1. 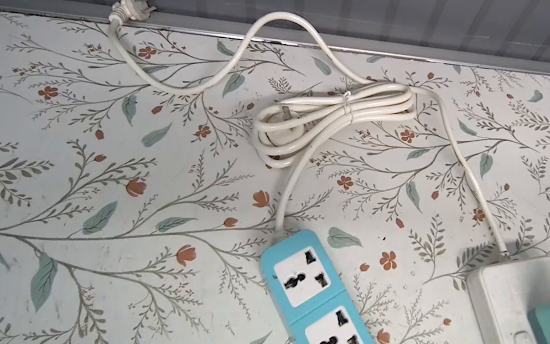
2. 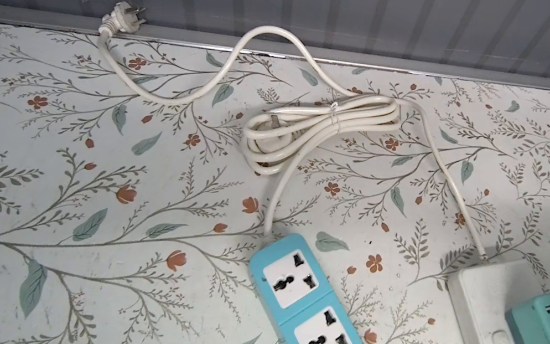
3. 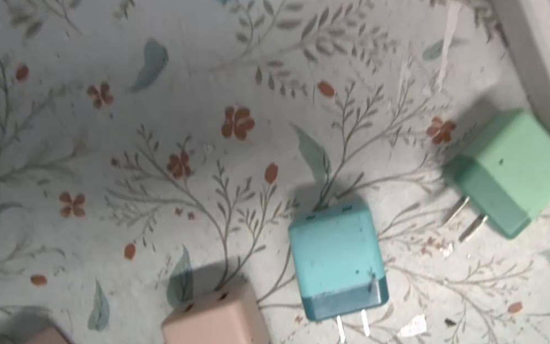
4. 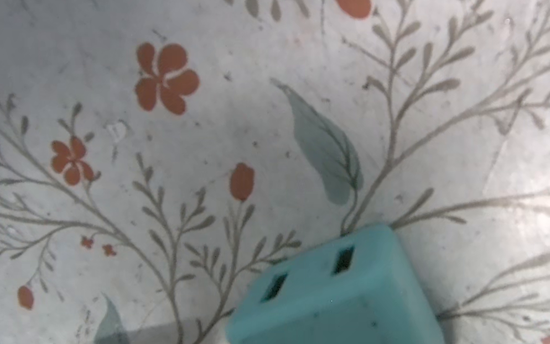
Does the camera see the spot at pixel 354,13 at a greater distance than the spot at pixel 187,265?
nope

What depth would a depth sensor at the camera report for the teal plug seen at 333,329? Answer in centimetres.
about 7.4 centimeters

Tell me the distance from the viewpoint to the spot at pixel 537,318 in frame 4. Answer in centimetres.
about 8.5 centimeters

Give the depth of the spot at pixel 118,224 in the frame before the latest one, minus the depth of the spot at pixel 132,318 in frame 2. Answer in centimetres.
-10.1 centimeters

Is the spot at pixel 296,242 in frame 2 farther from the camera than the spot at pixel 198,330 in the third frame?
yep

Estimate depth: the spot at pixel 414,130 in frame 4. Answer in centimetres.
about 8.1 centimeters

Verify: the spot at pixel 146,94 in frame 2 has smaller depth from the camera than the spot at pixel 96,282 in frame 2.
nope

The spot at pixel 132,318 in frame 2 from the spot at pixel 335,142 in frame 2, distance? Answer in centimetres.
about 23.4 centimeters

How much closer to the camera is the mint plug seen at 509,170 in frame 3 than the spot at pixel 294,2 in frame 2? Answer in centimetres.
30.2 centimeters

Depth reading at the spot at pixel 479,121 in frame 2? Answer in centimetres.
about 42.4 centimeters

